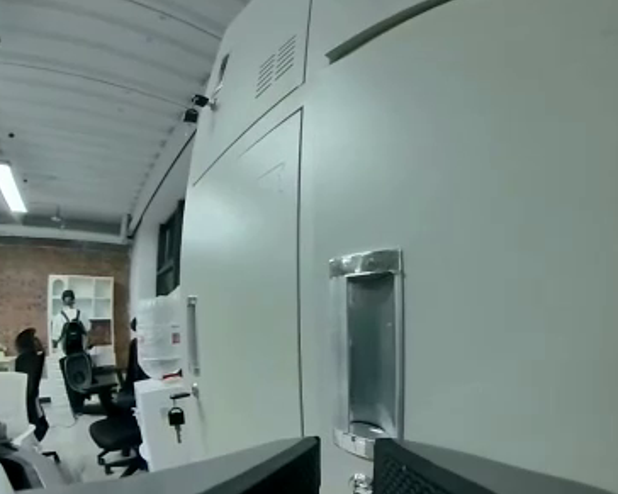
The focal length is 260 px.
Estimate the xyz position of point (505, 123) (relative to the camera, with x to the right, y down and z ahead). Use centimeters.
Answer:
(8.7, -6.4, 10.0)

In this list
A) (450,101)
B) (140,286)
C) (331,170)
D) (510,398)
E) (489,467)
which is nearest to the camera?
(489,467)

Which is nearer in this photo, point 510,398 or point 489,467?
point 489,467

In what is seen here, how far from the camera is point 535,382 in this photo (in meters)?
0.067

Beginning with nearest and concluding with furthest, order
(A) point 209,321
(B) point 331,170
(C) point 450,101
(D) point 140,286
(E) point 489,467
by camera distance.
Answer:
1. (E) point 489,467
2. (C) point 450,101
3. (B) point 331,170
4. (A) point 209,321
5. (D) point 140,286

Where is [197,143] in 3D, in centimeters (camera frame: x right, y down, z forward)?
(-19.5, -18.6, 45.0)

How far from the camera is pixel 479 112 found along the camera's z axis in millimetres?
110

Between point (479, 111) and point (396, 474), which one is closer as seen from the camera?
point (396, 474)

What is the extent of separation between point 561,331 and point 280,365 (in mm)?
179

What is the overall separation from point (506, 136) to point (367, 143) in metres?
0.081

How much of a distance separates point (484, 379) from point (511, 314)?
31 millimetres

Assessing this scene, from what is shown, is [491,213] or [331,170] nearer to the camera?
[491,213]

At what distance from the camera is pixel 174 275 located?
119.07 inches

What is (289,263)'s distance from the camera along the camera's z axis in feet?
0.639

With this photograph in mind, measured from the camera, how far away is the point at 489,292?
9.1 cm

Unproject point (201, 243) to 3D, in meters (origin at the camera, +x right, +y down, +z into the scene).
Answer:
(-0.144, -0.008, 0.345)

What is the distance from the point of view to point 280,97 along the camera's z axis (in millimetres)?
256

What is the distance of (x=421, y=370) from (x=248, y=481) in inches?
3.53

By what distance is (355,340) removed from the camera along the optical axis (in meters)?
0.135

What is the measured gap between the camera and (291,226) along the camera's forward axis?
7.93 inches

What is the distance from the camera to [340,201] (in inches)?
6.58

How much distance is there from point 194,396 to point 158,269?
383.4 cm

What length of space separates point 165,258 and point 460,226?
12.788 ft
